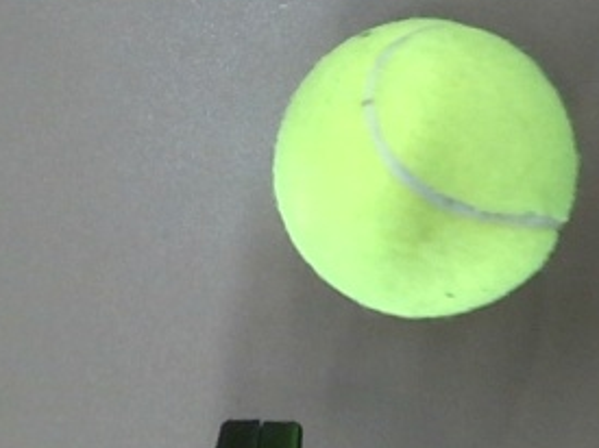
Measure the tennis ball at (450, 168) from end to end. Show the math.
Actual size: about 6.4 cm
Endpoints: (273, 168), (576, 168)
Size in pixels = 576 - 273 = 303 px
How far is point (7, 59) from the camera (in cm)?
22.6
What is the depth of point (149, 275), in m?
0.227
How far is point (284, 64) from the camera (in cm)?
21.8
